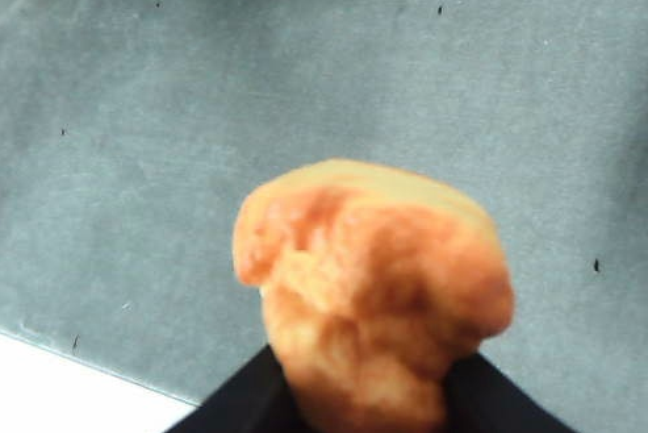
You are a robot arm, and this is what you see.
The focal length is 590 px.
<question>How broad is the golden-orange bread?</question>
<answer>39 mm</answer>
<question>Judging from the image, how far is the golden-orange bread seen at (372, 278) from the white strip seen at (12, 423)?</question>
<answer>457 mm</answer>
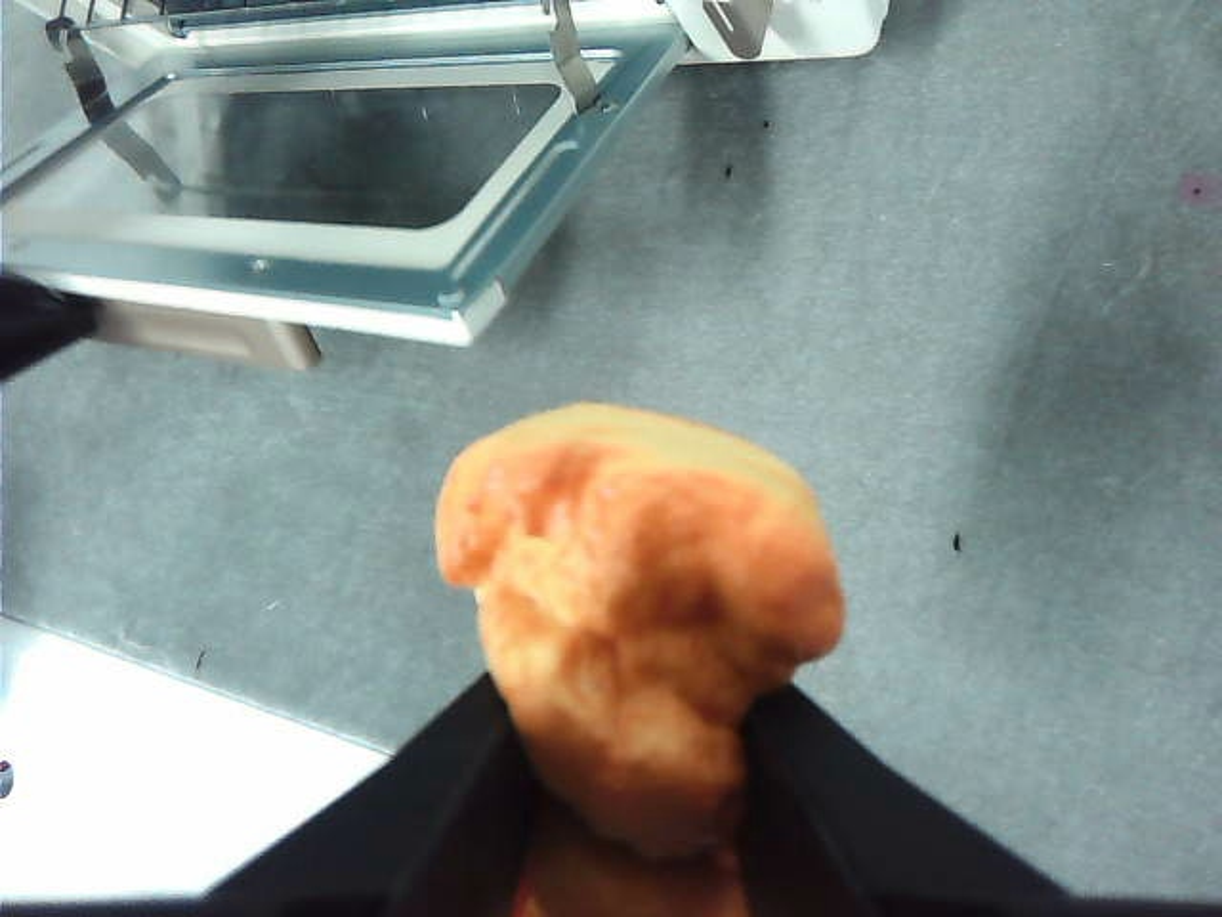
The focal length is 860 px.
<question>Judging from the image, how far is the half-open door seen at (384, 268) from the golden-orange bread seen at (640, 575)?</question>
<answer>167 mm</answer>
